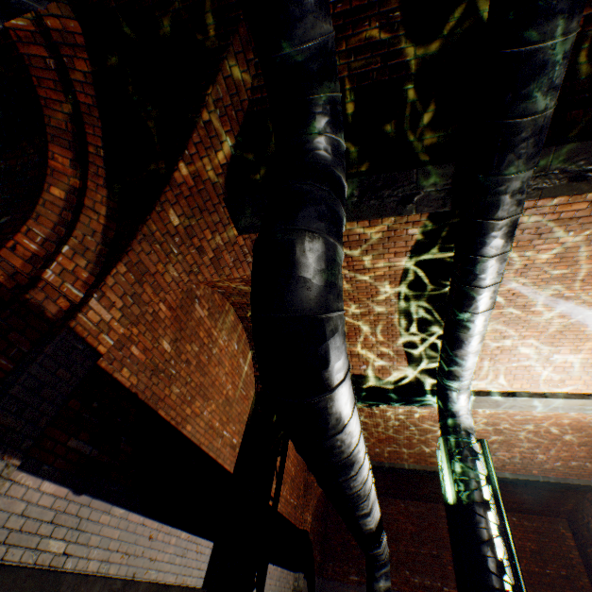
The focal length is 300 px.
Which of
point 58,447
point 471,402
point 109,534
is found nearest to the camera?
point 58,447

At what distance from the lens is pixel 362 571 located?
1204 centimetres

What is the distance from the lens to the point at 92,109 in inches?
126

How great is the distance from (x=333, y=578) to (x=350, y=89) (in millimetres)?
16192

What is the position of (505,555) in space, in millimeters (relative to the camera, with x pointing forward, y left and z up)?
(4764, -3314, -4109)

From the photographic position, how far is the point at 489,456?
5.23 m

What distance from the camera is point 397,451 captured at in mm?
9805

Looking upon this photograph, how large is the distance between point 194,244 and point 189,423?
108 inches

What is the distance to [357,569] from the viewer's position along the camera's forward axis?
1211cm

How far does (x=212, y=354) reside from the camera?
537 centimetres

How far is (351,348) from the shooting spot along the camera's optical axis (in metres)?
6.39

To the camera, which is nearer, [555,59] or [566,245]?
[555,59]

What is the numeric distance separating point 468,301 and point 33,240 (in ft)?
16.3

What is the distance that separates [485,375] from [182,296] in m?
5.94

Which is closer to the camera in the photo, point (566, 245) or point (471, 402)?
point (566, 245)

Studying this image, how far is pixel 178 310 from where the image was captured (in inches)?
179

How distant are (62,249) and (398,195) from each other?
3501mm

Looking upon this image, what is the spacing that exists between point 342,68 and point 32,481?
15.5 ft

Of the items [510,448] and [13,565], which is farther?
[510,448]

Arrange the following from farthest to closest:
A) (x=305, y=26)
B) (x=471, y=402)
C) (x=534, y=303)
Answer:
(x=471, y=402) > (x=534, y=303) > (x=305, y=26)

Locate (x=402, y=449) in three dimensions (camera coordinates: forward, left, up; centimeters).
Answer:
(969, -342, -495)

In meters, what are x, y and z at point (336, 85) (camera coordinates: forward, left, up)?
(2.47, -0.33, 1.72)

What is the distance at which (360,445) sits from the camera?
267 centimetres
